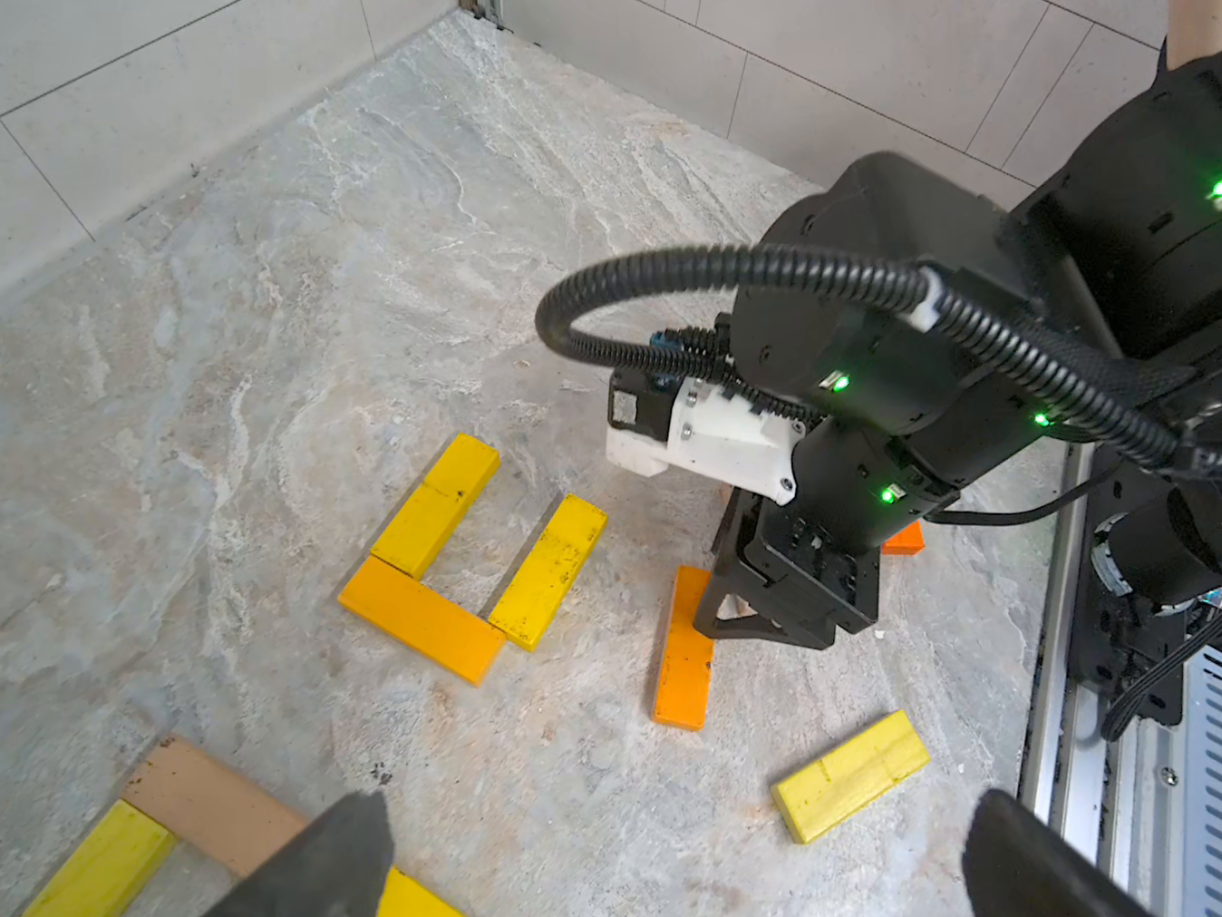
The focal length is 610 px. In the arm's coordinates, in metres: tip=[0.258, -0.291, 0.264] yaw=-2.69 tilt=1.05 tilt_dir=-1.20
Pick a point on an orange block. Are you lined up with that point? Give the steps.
Orange block: at (384, 595)
Spot straight below the gripper: (601, 859)
Offset right in the picture ≈ -0.128 m
Offset up in the picture ≈ 0.116 m
Picture right, in the arm's axes = (cos(yaw), sin(yaw)) = (cos(-2.69), sin(-2.69)) = (-0.900, -0.436)
Picture up, in the arm's axes = (-sin(yaw), cos(yaw)) = (0.436, -0.900)
Move = offset right * picture right + offset up * picture up = -0.128 * (-0.900, -0.436) + 0.116 * (0.436, -0.900) = (0.166, -0.049) m
New position = tip + move = (0.258, -0.291) + (0.166, -0.049) = (0.424, -0.340) m
Length of the move = sqrt(0.166^2 + (-0.049)^2) = 0.173 m
Lined up (within 0.02 m)? 0.173 >= 0.02, so no
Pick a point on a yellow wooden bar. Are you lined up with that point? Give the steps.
Yellow wooden bar: at (541, 584)
Spot straight below the gripper: (601, 859)
Offset right in the picture ≈ -0.044 m
Offset up in the picture ≈ 0.126 m
Picture right, in the arm's axes = (cos(yaw), sin(yaw)) = (cos(-2.69), sin(-2.69)) = (-0.900, -0.436)
Picture up, in the arm's axes = (-sin(yaw), cos(yaw)) = (0.436, -0.900)
Move = offset right * picture right + offset up * picture up = -0.044 * (-0.900, -0.436) + 0.126 * (0.436, -0.900) = (0.095, -0.094) m
New position = tip + move = (0.258, -0.291) + (0.095, -0.094) = (0.353, -0.385) m
Length of the move = sqrt(0.095^2 + (-0.094)^2) = 0.134 m
Lined up (within 0.02 m)? 0.134 >= 0.02, so no
